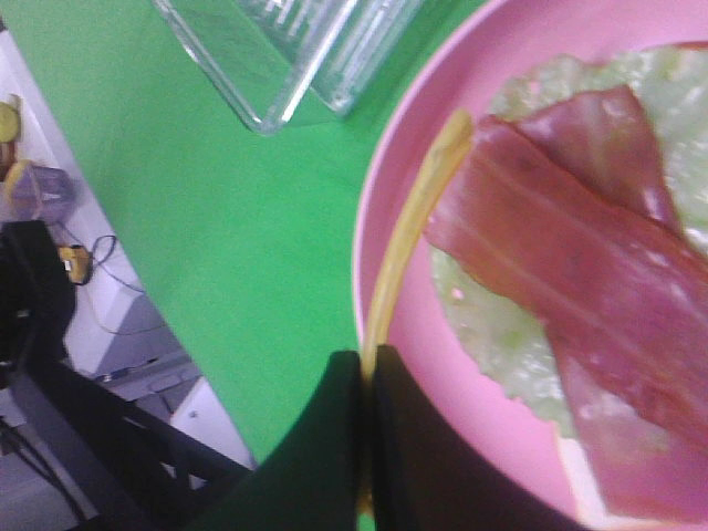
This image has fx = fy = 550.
Depth reading at the point at (184,310)?
Approx. 37 centimetres.
Give an estimate of the distance between the point at (509,274) and the point at (184,310).
Approx. 25 centimetres.
Along the viewing direction, how far away is the point at (428,424)?
Approx. 8 centimetres.
Which is the far one, the point at (139,461) or the point at (549,282)?
The point at (139,461).
